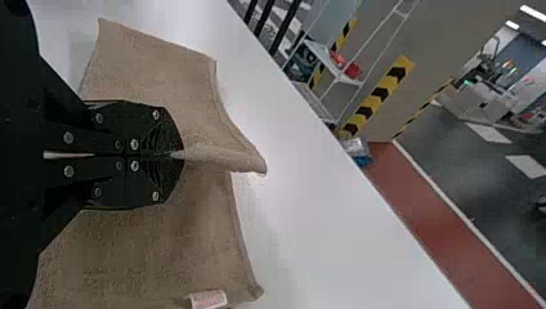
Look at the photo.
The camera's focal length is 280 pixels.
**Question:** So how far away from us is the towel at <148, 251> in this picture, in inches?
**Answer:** 9.4 inches.

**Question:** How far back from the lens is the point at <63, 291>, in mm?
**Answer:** 196 millimetres.

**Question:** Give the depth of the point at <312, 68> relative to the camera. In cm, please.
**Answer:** 276.3 centimetres.

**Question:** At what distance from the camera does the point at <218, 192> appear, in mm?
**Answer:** 312 millimetres.

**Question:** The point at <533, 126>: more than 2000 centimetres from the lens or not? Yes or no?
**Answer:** No.

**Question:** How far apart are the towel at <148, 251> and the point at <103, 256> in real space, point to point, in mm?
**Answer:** 33 millimetres.

